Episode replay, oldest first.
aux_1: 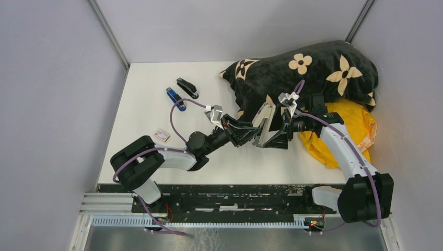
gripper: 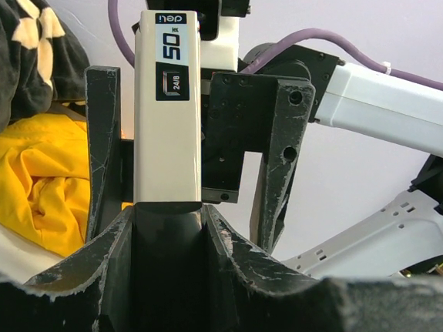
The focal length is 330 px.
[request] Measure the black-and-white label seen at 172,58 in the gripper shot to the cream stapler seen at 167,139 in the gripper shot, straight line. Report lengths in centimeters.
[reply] approximately 3 centimeters
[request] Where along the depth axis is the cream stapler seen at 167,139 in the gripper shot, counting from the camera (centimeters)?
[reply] approximately 13 centimeters
